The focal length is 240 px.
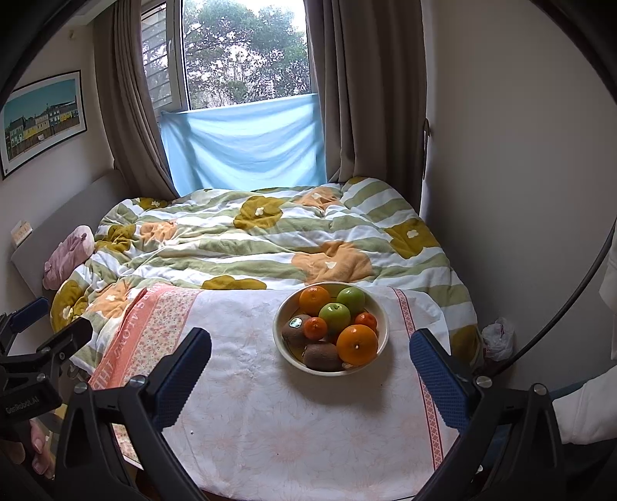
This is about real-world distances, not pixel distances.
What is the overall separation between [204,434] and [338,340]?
262 mm

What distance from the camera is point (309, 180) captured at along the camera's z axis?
1.543 metres

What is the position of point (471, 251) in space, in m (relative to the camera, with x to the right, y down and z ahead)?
(0.728, -0.052, 0.880)

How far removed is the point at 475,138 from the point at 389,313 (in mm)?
873

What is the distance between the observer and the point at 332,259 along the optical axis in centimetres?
85.1

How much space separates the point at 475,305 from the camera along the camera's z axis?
846mm

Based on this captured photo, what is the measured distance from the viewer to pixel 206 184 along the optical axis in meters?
1.548

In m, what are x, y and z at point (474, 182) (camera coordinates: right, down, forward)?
(0.713, -0.350, 0.795)

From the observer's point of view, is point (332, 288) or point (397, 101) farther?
point (397, 101)

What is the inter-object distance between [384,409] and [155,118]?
1854 millimetres

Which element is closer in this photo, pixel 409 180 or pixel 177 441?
pixel 177 441

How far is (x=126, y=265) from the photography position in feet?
2.991

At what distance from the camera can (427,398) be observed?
29.4cm

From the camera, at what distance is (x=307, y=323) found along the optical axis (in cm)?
36.2

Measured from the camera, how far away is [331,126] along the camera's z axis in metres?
1.128

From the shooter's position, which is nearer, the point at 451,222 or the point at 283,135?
the point at 451,222

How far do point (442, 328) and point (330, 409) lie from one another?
237 mm
